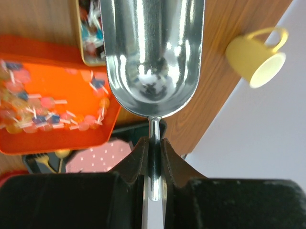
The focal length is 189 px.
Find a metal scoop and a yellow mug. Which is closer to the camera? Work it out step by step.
Metal scoop: pixel (152, 53), depth ≈ 11.9 cm
Yellow mug: pixel (258, 57), depth ≈ 36.8 cm
Comparison: 11.9 < 36.8
Answer: metal scoop
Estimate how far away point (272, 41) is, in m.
0.47
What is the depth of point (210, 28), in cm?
37.7
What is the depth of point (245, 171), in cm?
57.9
